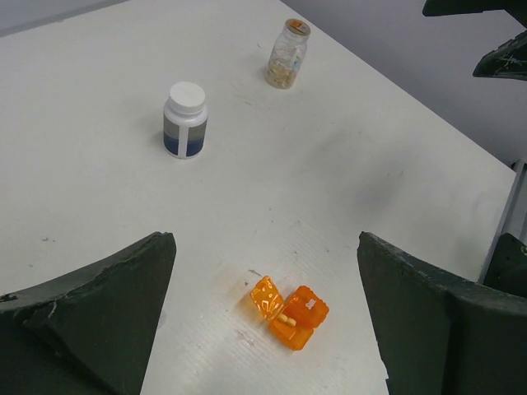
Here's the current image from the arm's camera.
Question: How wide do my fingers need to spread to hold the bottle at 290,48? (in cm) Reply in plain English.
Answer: Edge to edge, the bottle at 290,48 spans 4.8 cm.

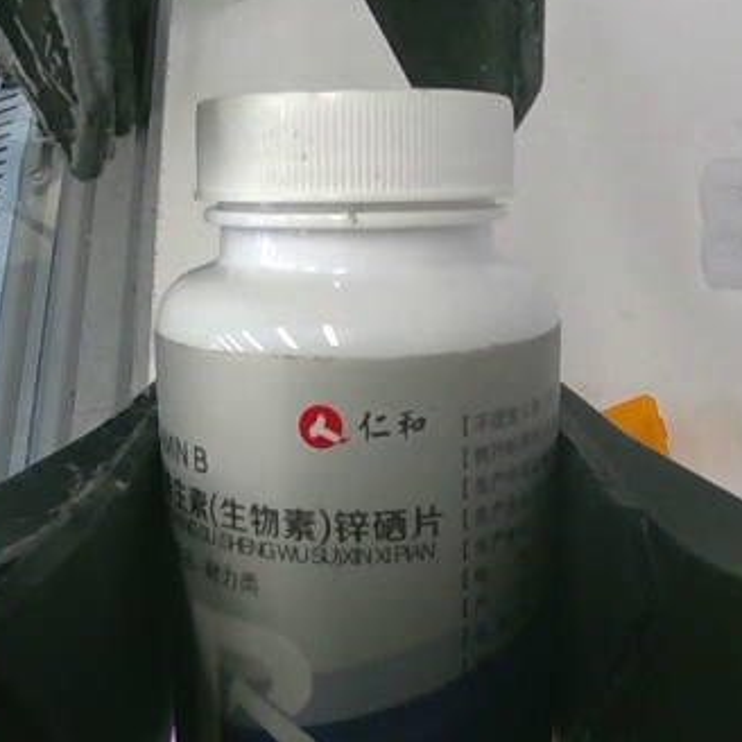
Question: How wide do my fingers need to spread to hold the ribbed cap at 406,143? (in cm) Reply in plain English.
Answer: Edge to edge, the ribbed cap at 406,143 spans 1.1 cm.

